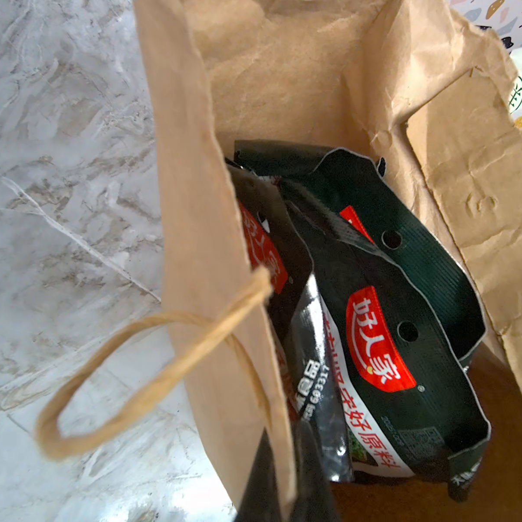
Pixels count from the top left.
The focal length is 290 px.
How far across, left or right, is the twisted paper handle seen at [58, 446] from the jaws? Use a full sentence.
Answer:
Lining my fingers up with the twisted paper handle seen at [58, 446] takes a sideways move of 0.206 m to the left.
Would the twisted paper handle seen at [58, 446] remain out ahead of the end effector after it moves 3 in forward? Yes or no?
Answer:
yes
